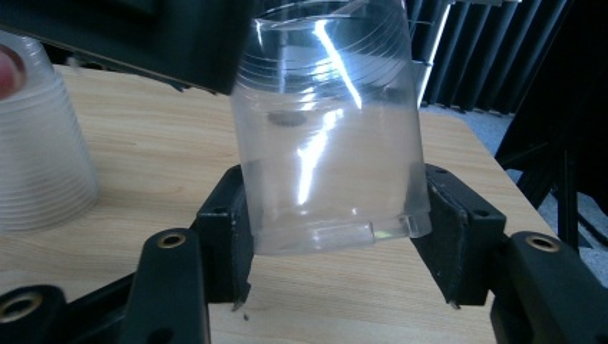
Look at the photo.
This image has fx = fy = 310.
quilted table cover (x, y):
not in view
distance from camera to the spot at (539, 172):
1.158 metres
the cup located at (330, 129) camera distance:
0.076 metres
